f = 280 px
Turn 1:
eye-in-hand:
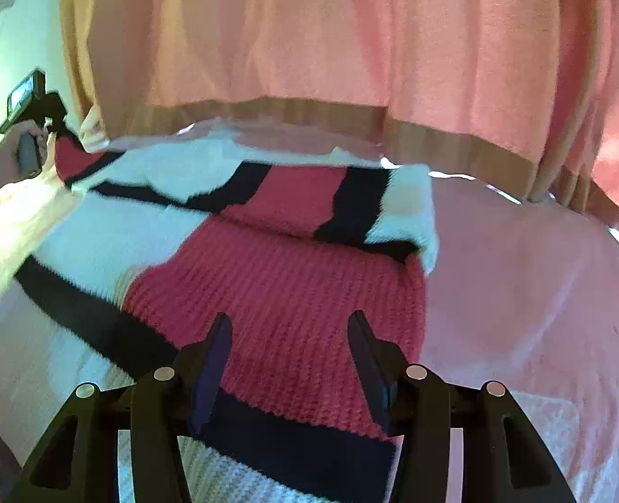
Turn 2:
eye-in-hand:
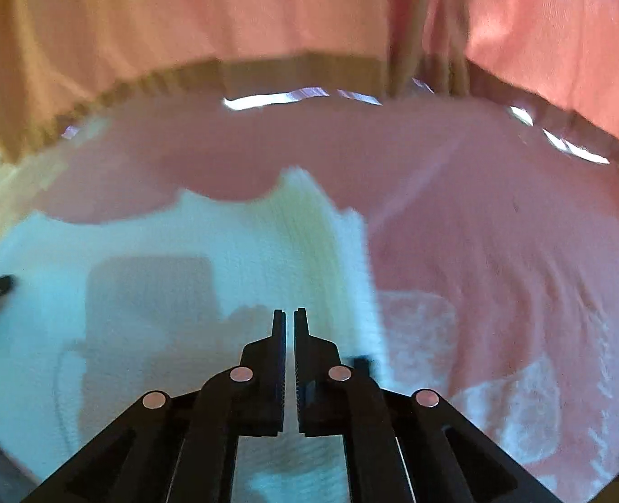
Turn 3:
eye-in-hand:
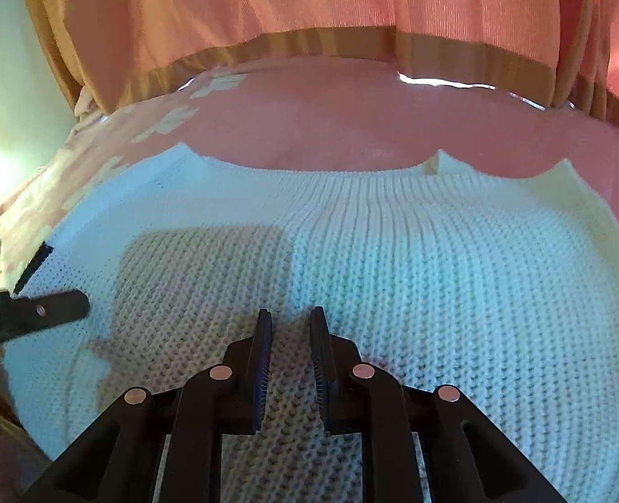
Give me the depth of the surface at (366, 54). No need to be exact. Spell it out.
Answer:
Thirty-seven centimetres.
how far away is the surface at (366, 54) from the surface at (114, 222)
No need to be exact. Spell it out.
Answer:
Forty-three centimetres.
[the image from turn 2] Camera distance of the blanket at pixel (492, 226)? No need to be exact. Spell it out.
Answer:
Twenty-six centimetres.
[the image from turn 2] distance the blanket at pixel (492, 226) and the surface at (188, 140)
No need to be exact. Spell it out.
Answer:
Forty-one centimetres.
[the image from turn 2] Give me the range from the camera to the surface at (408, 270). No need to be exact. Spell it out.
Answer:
Twenty-four centimetres.
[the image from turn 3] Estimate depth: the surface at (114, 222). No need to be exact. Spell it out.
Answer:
Seventeen centimetres.
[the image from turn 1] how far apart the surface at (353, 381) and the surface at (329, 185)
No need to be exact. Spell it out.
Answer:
Twenty-three centimetres.
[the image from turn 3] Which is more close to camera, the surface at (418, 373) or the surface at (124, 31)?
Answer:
The surface at (418, 373).
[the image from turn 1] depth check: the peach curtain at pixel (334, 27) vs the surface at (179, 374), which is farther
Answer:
The peach curtain at pixel (334, 27).
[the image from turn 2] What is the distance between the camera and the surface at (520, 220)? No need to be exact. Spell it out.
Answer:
Twenty-seven centimetres.
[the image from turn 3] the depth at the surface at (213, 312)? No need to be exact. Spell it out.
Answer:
Twelve centimetres.
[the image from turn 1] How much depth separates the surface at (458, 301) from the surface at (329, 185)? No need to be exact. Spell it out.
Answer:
Ten centimetres.
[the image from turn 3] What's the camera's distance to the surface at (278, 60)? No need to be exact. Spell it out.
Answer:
Forty-one centimetres.
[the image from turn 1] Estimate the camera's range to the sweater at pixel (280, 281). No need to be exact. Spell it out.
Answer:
Twenty-two centimetres.
